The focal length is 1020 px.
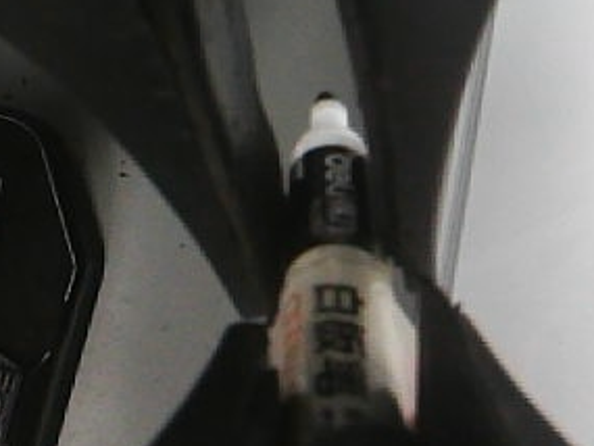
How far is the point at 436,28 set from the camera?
121 millimetres

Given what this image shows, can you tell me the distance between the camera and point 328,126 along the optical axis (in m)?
0.177

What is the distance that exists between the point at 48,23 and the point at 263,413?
0.056 metres

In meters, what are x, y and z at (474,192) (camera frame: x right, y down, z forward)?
(0.078, -0.013, 0.450)

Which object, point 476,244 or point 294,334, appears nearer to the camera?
point 294,334

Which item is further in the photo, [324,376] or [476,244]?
[476,244]

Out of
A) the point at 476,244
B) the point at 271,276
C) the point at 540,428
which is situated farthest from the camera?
the point at 476,244

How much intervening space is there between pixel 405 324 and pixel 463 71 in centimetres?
3.2

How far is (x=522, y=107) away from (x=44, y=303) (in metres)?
0.648

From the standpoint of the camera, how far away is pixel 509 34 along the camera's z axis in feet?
1.504

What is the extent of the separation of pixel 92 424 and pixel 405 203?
0.991m

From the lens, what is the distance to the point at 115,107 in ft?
0.436

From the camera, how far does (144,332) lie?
1105 mm

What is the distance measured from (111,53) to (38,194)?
88.3cm

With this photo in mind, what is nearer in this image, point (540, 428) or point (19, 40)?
point (540, 428)

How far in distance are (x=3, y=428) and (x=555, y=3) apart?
0.679 m

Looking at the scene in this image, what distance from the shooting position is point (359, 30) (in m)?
0.121

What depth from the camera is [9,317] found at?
968mm

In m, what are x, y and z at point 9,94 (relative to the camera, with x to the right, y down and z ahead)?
(-0.313, -0.140, 1.124)

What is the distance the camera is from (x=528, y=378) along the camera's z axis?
1.330 ft

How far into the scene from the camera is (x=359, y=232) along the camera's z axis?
0.494 ft

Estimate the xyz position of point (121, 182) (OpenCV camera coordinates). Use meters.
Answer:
(-0.190, -0.045, 1.122)

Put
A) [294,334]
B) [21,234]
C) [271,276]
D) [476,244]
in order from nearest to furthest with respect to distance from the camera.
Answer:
[294,334]
[271,276]
[476,244]
[21,234]
